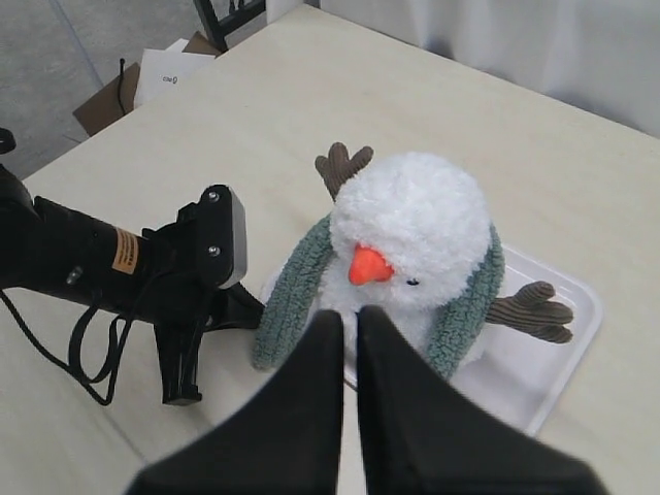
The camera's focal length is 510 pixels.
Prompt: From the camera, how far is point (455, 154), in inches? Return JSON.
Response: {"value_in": 23}

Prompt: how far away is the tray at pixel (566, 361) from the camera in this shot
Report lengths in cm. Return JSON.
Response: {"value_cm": 42}

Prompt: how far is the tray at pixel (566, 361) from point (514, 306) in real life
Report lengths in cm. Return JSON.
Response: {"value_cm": 14}

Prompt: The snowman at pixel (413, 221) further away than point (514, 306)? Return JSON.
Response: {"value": false}

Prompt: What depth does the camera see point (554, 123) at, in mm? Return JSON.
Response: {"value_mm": 590}

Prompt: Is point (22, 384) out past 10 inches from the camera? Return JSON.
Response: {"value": true}

